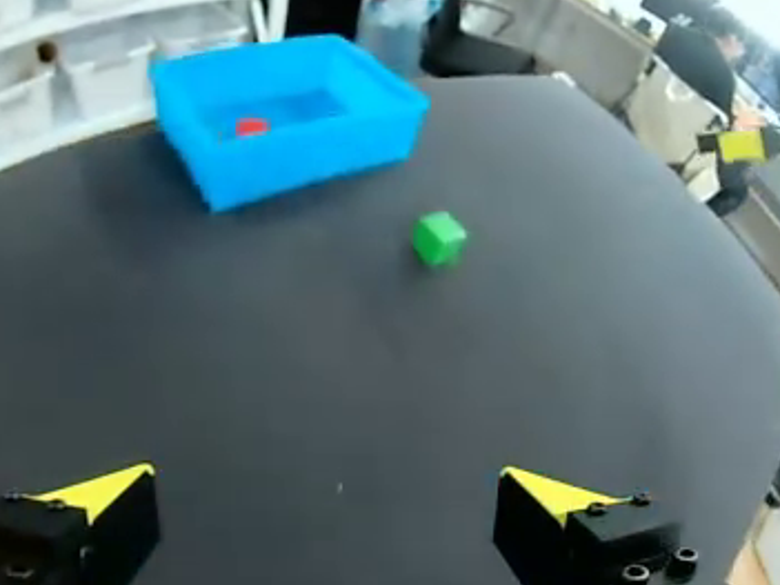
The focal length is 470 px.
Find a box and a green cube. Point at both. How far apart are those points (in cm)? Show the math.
Box: at (287, 147), depth ≈ 36.9 cm
Green cube: at (436, 234), depth ≈ 37.2 cm
Offset in the image plane ≈ 14.1 cm
Depth offset = 37.2 − 36.9 = 0.3 cm
Distance = √(offset in the image plane² + depth offset²) = √(14.1² + 0.3²) = 14.1 cm
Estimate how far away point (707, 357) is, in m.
0.39
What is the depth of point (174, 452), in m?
0.26
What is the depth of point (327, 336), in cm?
32.9
